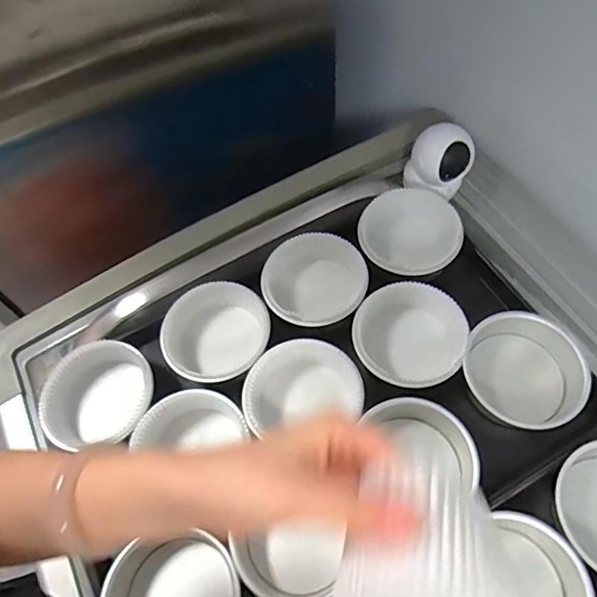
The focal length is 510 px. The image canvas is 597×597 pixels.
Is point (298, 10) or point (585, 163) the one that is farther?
point (585, 163)

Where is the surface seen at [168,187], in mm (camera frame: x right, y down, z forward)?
(-292, -250, 1146)

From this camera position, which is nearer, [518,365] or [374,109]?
[518,365]

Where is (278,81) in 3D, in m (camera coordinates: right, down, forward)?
(-0.040, -0.447, 1.049)

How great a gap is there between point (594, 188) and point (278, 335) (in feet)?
3.04

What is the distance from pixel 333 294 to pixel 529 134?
794 millimetres

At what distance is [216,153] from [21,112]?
1.269 ft

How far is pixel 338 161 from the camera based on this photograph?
0.81 m

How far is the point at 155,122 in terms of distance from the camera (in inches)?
41.05

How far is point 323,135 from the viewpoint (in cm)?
115.9

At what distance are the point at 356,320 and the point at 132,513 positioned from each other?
1.343 feet

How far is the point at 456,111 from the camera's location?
1.18 metres

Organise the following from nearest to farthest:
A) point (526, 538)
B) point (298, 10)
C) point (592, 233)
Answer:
point (526, 538) < point (298, 10) < point (592, 233)

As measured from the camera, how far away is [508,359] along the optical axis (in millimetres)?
635

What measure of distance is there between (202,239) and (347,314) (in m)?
0.25

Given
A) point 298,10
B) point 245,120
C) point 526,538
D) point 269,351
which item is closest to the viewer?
point 526,538

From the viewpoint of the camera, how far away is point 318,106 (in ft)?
3.65

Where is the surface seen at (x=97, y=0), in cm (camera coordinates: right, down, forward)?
(-43.6, -64.7, 110.7)

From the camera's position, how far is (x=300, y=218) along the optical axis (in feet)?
2.39

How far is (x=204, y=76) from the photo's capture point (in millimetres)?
1016

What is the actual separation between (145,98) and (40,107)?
0.19 metres

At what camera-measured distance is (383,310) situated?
0.66m

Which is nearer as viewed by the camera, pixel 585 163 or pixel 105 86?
pixel 105 86
